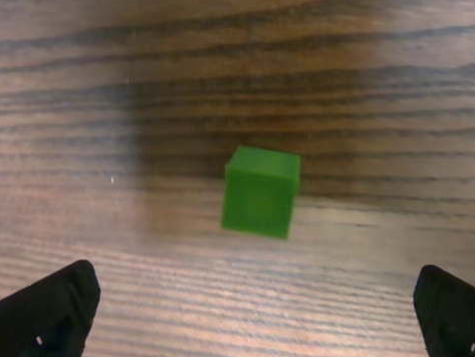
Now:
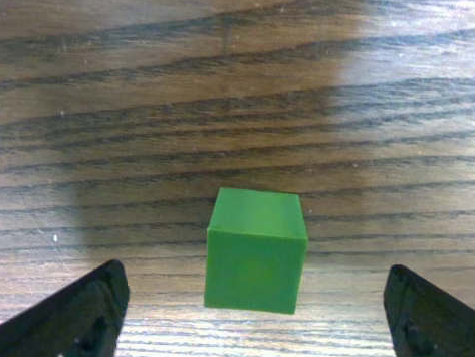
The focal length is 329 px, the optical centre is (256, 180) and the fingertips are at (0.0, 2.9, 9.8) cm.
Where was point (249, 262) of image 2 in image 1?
[254, 193]
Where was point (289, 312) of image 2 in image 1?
[284, 238]
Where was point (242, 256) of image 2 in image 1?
[249, 189]
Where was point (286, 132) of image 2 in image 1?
[292, 104]
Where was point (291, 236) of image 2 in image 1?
[285, 176]
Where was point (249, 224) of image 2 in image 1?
[256, 166]
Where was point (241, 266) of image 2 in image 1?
[248, 197]
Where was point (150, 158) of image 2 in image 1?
[189, 119]
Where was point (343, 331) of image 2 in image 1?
[333, 277]
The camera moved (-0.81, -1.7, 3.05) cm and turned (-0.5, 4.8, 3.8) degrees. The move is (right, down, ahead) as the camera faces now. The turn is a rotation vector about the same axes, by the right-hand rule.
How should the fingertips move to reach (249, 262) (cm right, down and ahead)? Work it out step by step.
Same point in image 1: (254, 193)
Lens distortion: small
Corrected for the turn = (254, 193) rotated by (0.5, -4.8, -3.8) degrees = (227, 191)
Shift in y = 191 - 262 = -71 px
Pixels from centre = 191 - 180 = 11 px
Depth = (focal length × move down - pixels from centre × move ahead) / shift = (329 × (-1.7) - 11 × 3.05) / (-71) = (-559.3 - 33.55) / (-71) = -592.85 / (-71) = 8.3 cm
Right of the camera = (x - centre x) × depth / focal length = (249 - 256) × 8.3 / 329 = -0.2 cm
Down from the camera = (y - centre y) × depth / focal length = (262 - 180) × 8.3 / 329 = 2.1 cm
Offset = (right, down, depth) - fingertips = (-0.2, 2.1, 8.3) - (0.0, 2.9, 9.8) = (-0.2, -0.8, -1.5) cm
Between the fingers? maybe
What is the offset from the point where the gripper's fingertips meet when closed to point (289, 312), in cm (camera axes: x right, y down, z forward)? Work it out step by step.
Same point in image 1: (284, 238)
Lens distortion: small
Corrected for the turn = (284, 238) rotated by (0.5, -4.8, -3.8) degrees = (260, 234)
Shift in y = 234 - 312 = -78 px
Pixels from centre = 234 - 180 = 54 px
Depth = (focal length × move down - pixels from centre × move ahead) / shift = (329 × (-1.7) - 54 × 3.05) / (-78) = (-559.3 - 164.7) / (-78) = -724 / (-78) = 9.3 cm
Right of the camera = (x - centre x) × depth / focal length = (289 - 256) × 9.3 / 329 = 0.9 cm
Down from the camera = (y - centre y) × depth / focal length = (312 - 180) × 9.3 / 329 = 3.7 cm
Offset = (right, down, depth) - fingertips = (0.9, 3.7, 9.3) - (0.0, 2.9, 9.8) = (0.9, 0.8, -0.5) cm
Between the fingers? yes
